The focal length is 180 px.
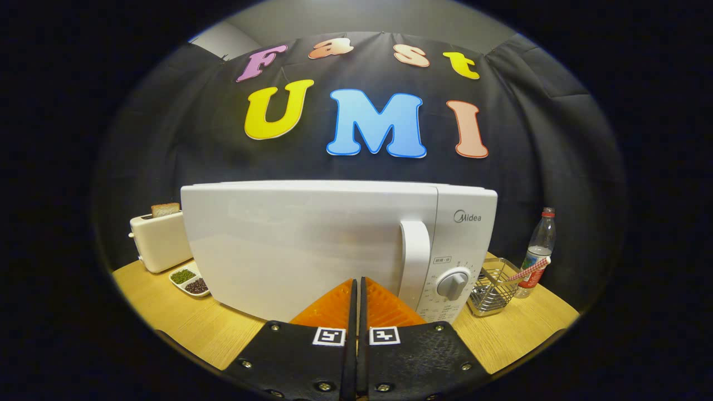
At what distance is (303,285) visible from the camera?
165 millimetres

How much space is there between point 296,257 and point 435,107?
29.15 inches

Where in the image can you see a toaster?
(159,243)

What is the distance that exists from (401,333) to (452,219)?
0.115m

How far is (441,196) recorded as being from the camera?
0.141m

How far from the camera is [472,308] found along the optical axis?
23.0cm

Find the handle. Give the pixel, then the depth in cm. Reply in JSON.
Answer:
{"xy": [415, 262], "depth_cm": 13.0}

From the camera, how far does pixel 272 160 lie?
587 millimetres

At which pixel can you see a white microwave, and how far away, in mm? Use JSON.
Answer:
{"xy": [311, 244], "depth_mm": 154}

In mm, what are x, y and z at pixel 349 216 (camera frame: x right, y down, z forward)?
(-11, 9, 147)

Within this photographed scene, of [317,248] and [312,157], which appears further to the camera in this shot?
[312,157]

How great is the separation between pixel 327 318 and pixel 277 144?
0.670 meters

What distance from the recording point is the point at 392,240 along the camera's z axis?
0.151 metres

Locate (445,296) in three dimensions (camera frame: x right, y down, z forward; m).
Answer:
(0.091, 0.112, 0.163)

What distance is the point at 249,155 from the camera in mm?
584

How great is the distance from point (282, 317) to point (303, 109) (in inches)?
28.37

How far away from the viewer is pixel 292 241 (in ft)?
0.504

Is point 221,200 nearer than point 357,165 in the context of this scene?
Yes

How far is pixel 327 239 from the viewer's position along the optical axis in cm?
15.2

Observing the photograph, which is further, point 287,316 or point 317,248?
point 287,316
